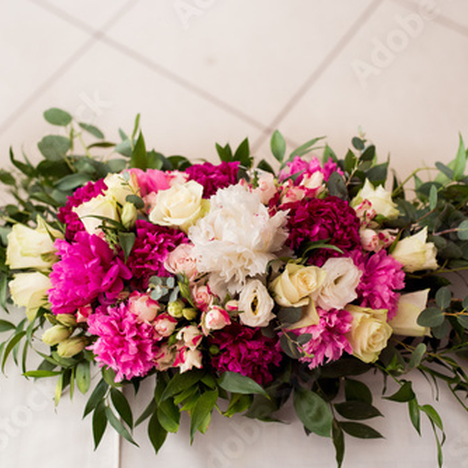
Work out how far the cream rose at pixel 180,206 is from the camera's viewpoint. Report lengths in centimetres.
~81.5 cm
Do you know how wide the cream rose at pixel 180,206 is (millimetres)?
~66 mm
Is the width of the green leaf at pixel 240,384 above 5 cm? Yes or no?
no
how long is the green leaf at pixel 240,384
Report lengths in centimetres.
~5.6 cm
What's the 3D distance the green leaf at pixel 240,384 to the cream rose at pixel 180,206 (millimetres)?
~210 mm
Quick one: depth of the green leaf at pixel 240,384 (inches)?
~31.6 in
